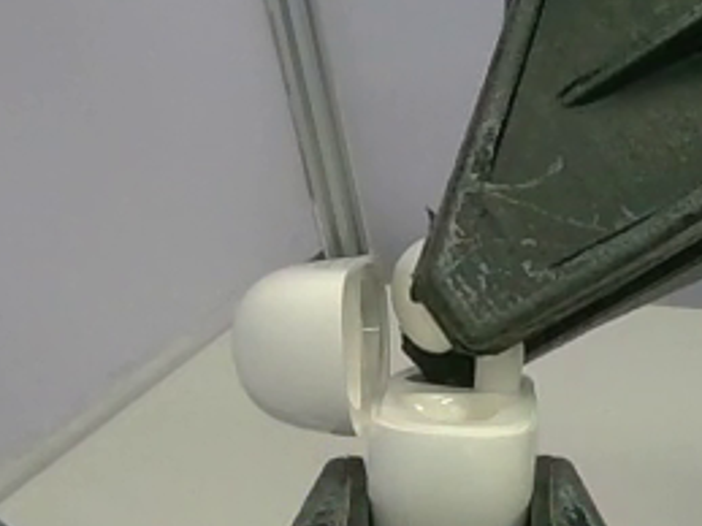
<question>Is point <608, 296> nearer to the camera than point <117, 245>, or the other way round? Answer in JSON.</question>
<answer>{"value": "point <608, 296>"}</answer>
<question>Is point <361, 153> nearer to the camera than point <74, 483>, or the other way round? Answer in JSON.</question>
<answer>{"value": "point <74, 483>"}</answer>
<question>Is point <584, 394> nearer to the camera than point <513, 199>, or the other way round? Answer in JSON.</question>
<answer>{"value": "point <513, 199>"}</answer>
